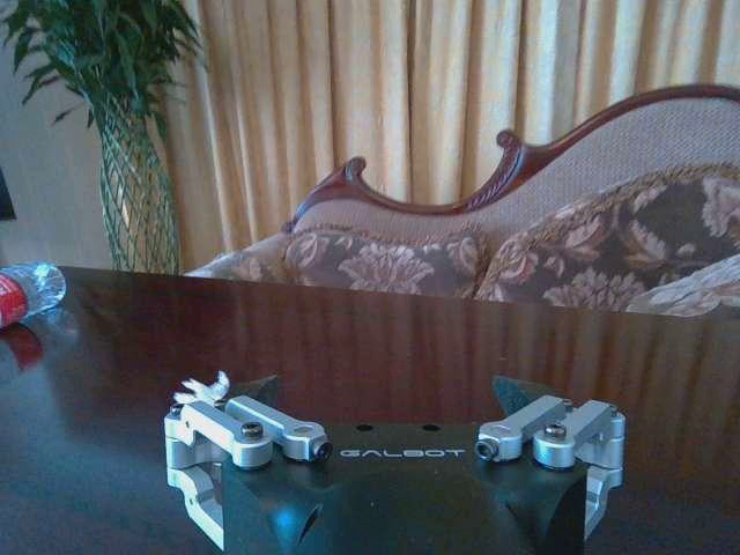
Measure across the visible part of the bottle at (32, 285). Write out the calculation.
Physical size ≈ 6.1 cm
Edge pixels: (32, 263), (32, 313)
Apparent size = 313 - 263 = 50 px
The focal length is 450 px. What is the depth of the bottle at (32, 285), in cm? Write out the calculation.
Depth = focal length × physical size / apparent size = 450 × 6.1 / 50 = 54.9 cm
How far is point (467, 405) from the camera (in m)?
0.329
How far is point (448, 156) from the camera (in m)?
2.125
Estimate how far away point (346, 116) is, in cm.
224.8
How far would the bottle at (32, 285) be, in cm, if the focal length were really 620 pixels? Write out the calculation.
Depth = focal length × physical size / apparent size = 620 × 6.1 / 50 = 75.6 cm
